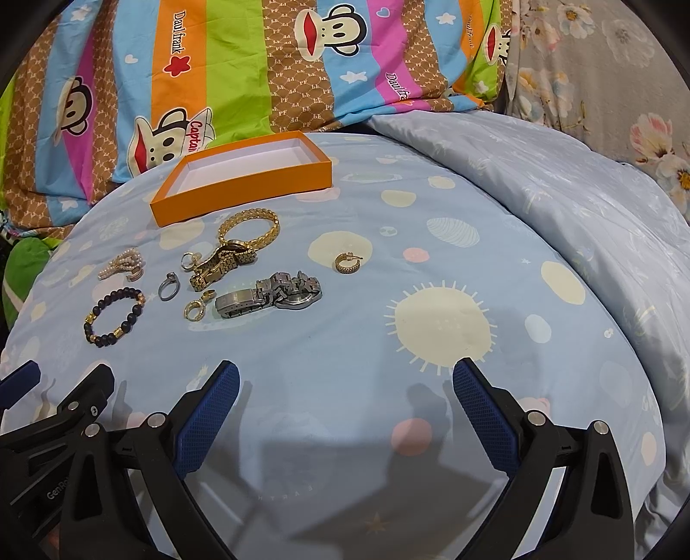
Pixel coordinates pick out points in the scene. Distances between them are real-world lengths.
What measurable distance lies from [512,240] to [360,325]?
0.177m

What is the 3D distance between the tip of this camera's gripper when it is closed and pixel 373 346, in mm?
21

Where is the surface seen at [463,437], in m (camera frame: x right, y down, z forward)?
(0.057, 0.072, 0.107)

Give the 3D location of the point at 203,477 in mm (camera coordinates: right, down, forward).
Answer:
(-68, 89, 90)

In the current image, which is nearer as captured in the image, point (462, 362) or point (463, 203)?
point (462, 362)

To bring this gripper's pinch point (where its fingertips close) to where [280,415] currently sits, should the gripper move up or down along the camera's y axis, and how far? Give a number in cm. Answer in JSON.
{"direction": "down", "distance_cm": 2.4}

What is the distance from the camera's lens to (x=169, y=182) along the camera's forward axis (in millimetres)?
284

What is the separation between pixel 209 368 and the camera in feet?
0.434

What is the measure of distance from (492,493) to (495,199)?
0.313 meters

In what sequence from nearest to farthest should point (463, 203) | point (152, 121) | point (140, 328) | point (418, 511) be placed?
point (418, 511) < point (140, 328) < point (463, 203) < point (152, 121)

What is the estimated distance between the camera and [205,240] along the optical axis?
0.714 ft

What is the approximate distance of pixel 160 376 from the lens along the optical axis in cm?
12.6

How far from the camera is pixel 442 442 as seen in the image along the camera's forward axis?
106 millimetres

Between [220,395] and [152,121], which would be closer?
[220,395]

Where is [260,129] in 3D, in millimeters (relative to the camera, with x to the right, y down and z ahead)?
(-177, -330, 460)

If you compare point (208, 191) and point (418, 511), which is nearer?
point (418, 511)

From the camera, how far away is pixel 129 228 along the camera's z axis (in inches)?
9.83

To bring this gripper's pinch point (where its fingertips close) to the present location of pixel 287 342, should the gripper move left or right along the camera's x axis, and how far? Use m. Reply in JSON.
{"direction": "left", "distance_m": 0.034}

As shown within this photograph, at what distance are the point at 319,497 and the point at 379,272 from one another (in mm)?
144

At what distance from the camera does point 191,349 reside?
0.461 ft

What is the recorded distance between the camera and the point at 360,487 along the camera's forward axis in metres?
0.093

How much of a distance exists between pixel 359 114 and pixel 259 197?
0.394 metres

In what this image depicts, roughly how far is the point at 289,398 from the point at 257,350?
3.5 cm

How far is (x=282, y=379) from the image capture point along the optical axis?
13.1 cm

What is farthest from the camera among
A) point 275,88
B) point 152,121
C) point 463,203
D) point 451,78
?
point 451,78

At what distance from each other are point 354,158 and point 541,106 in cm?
103.6

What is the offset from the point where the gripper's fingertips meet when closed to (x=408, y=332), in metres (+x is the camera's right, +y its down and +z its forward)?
(0.034, -0.012, 0.022)
